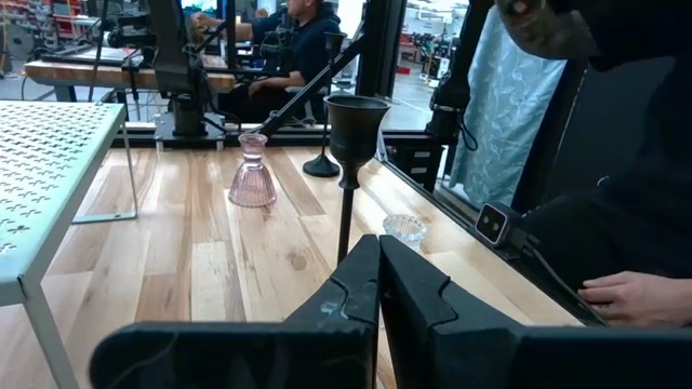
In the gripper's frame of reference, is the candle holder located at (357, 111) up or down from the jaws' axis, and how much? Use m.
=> 0.038 m up
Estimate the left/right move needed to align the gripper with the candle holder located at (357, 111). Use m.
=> 0.006 m left
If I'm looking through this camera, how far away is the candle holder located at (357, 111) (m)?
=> Approximately 0.163 m
